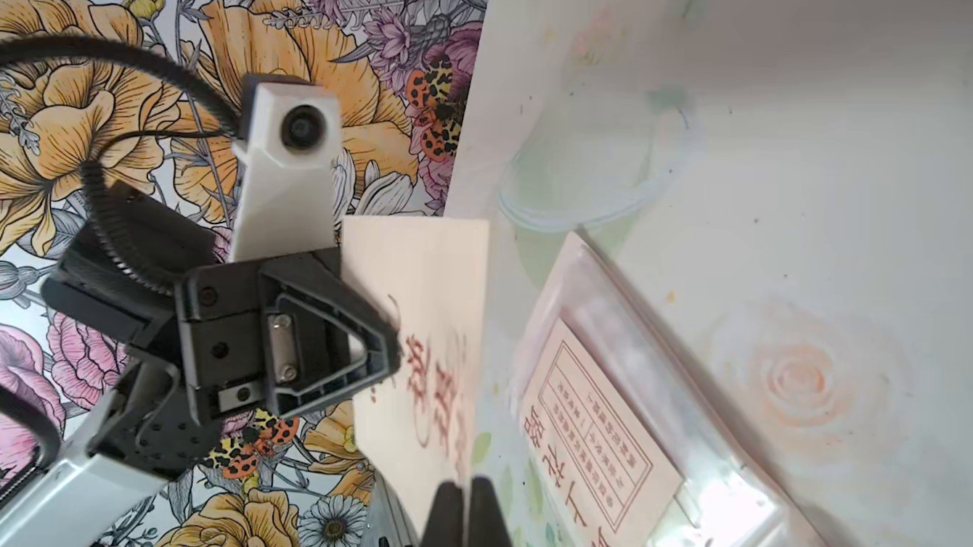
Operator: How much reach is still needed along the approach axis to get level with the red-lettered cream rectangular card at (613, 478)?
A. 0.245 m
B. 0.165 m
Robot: B. 0.165 m
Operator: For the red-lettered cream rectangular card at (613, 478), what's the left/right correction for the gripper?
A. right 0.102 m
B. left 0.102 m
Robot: A. right 0.102 m
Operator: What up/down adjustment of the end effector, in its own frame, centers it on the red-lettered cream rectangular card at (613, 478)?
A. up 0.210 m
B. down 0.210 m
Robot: B. down 0.210 m
